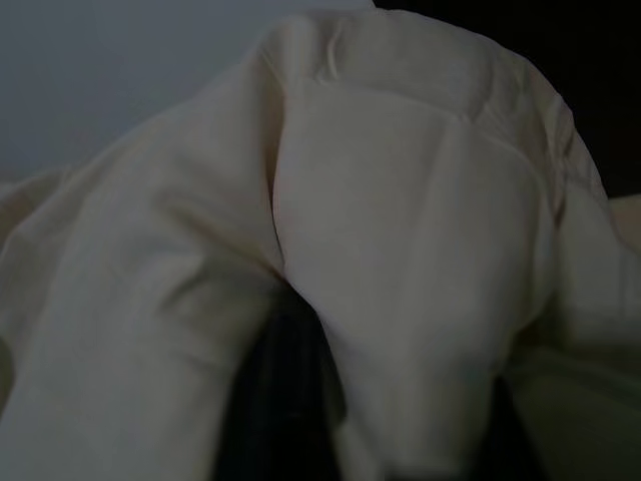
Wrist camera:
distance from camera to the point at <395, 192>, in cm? approximately 8.2 cm
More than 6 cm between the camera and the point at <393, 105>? yes
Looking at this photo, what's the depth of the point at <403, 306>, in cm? approximately 6.8 cm
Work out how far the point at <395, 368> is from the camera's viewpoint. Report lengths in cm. approximately 6.6 cm
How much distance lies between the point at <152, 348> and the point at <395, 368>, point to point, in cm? approximately 4.7 cm
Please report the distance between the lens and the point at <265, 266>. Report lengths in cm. approximately 9.2 cm
